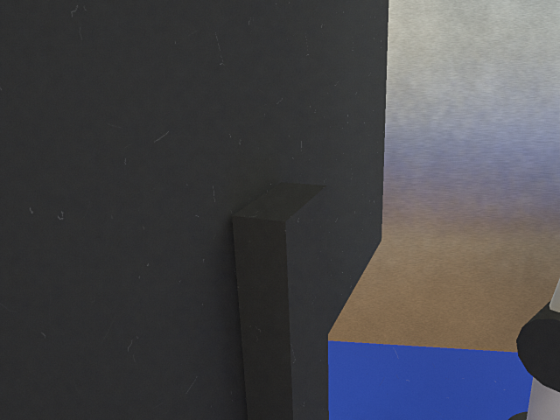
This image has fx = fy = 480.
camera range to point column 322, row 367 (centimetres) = 27.0
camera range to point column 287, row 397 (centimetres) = 22.8
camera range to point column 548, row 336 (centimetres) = 34.3
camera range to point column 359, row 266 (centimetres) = 45.2
